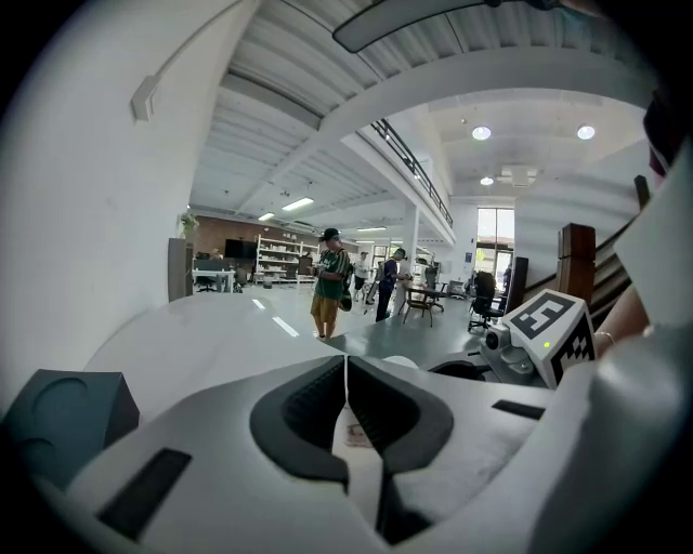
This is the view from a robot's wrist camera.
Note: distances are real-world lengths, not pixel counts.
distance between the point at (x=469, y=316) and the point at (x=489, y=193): 4.72 m
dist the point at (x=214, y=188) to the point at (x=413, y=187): 4.66 m
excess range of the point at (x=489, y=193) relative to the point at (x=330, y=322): 2.29 m
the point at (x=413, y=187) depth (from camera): 2.95 m
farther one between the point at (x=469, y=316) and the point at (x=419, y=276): the point at (x=419, y=276)
